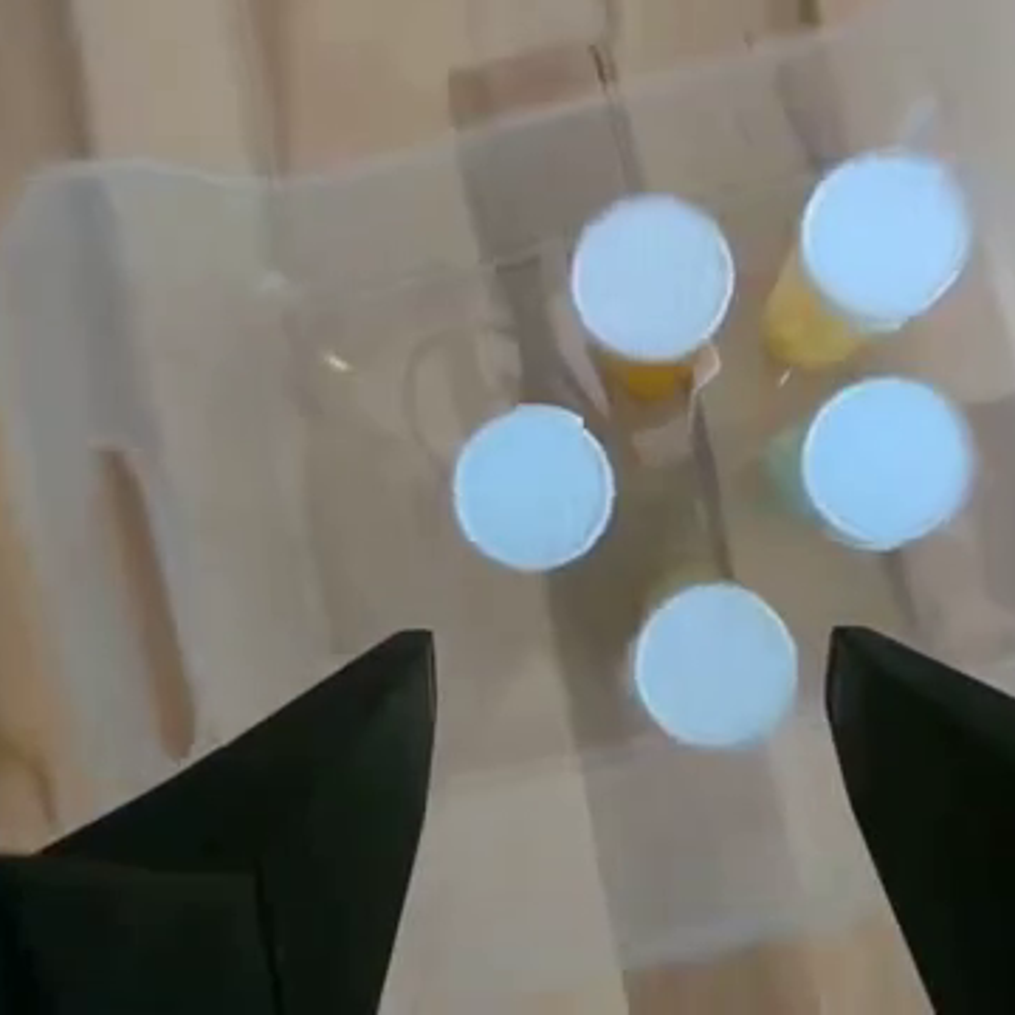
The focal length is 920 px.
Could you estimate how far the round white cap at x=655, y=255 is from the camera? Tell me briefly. Maybe 147 millimeters.
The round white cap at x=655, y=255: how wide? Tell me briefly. It measures about 26 millimeters.
